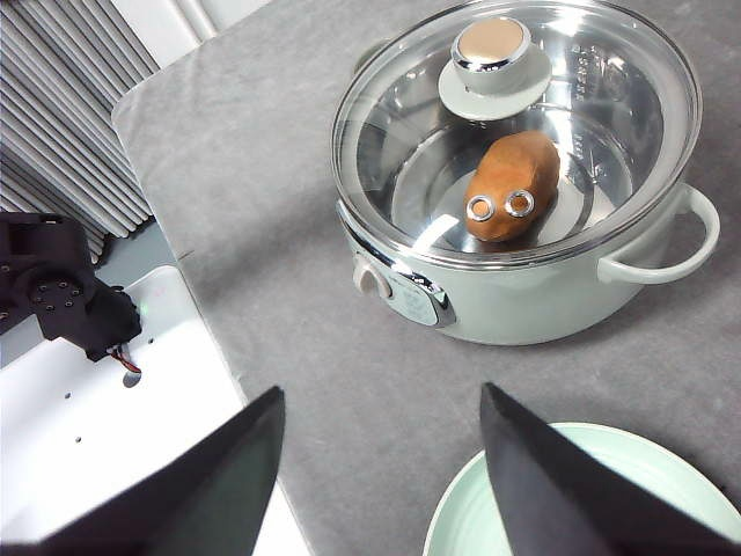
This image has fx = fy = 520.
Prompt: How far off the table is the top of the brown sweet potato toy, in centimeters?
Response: 10.1 centimeters.

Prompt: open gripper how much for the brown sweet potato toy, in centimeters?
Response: 5.9 centimeters.

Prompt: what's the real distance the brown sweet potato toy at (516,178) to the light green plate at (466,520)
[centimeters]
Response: 23.6 centimeters.

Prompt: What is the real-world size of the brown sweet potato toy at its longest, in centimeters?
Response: 8.9 centimeters.

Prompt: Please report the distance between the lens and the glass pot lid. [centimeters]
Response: 38.6 centimeters.

